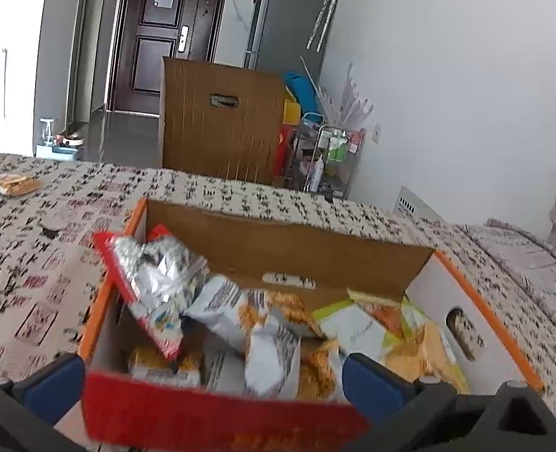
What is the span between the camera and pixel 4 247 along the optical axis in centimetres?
35.3

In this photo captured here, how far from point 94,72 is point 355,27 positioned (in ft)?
8.761

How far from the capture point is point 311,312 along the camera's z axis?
0.395 m

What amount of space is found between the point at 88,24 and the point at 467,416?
13.694 feet

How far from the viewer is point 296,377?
232mm

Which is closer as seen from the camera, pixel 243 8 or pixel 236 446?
pixel 236 446

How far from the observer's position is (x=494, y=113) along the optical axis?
1172 mm

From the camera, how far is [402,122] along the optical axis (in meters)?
1.774

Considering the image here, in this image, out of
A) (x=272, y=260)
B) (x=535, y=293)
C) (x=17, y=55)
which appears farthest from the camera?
(x=17, y=55)

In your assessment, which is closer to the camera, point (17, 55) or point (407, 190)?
point (407, 190)

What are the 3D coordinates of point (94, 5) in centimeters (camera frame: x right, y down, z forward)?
(-167.5, -220.1, 322.4)

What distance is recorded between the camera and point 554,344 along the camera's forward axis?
1.524ft

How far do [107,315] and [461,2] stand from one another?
5.531 ft

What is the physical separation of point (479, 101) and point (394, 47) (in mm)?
805

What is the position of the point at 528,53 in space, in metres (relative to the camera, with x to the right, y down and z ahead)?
(0.794, -0.538, 0.991)

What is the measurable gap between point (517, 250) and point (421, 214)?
80.2 cm

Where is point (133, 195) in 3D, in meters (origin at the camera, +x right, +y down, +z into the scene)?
(-0.203, -0.045, 0.545)

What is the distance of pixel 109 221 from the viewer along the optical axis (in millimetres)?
456

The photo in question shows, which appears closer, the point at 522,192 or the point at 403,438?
the point at 403,438

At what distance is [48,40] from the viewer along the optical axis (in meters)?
2.271

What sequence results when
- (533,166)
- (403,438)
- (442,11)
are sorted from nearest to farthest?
(403,438), (533,166), (442,11)

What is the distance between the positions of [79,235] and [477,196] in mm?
1214

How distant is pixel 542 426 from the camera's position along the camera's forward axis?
69mm
